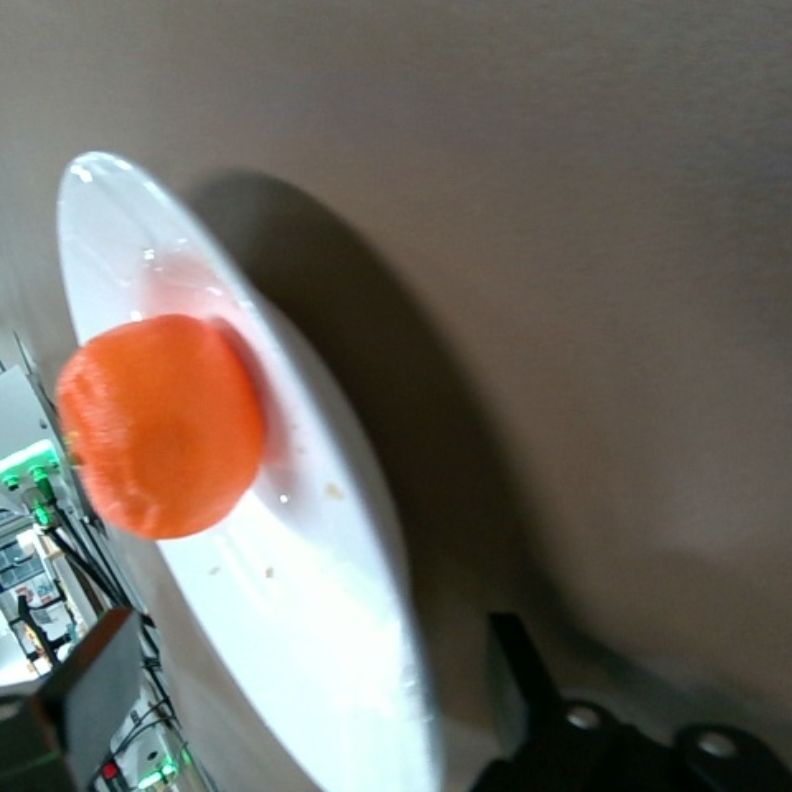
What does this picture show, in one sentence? A tilted close-up shows a round orange fruit-like object on a shiny white plate with a few crumbs, set on a brownish surface, with dark gripper parts at the bottom and green-lit equipment in the background.
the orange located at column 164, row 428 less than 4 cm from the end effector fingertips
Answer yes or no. no
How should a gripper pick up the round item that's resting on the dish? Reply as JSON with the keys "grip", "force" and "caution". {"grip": "close the fingers on opposite sides of it", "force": "gentle", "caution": "avoid squashing it, letting it roll or knocking the dish"}
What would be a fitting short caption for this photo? Orange fruit on a white plate
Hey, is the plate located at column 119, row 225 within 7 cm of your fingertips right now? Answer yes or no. no
